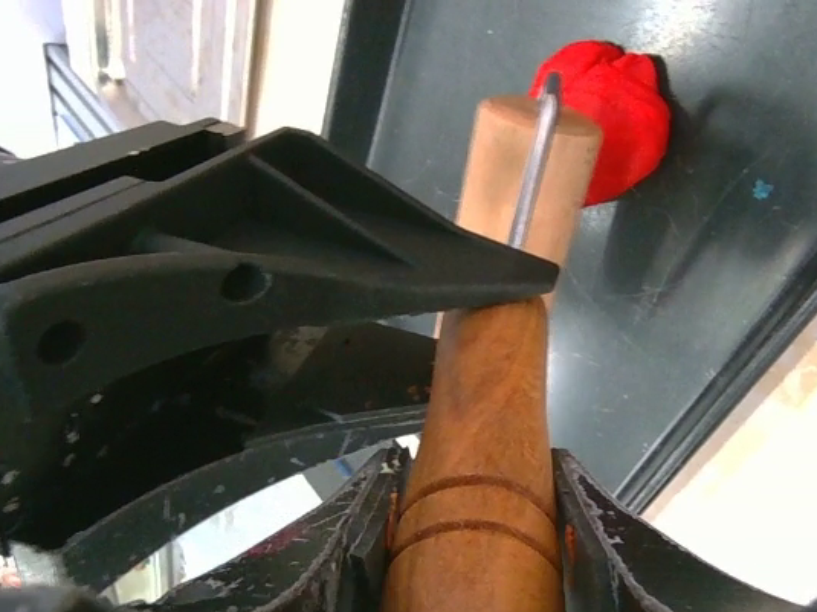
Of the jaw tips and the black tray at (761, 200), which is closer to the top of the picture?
the black tray at (761, 200)

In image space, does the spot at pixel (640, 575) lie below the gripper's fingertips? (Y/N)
Y

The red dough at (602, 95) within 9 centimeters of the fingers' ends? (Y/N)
N

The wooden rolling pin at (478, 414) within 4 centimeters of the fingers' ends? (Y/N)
Y

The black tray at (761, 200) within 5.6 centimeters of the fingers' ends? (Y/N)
N

